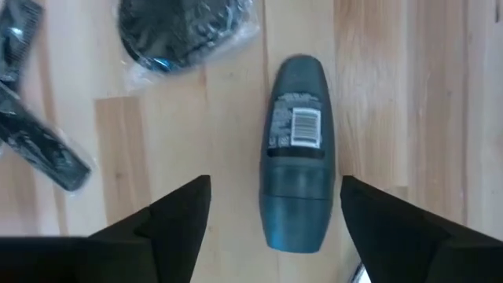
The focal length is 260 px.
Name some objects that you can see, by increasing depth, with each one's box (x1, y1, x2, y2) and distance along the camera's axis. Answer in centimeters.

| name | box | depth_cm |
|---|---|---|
| black round object | [119, 0, 246, 72] | 16.9 |
| clear plastic bag | [0, 0, 93, 192] | 19.6 |

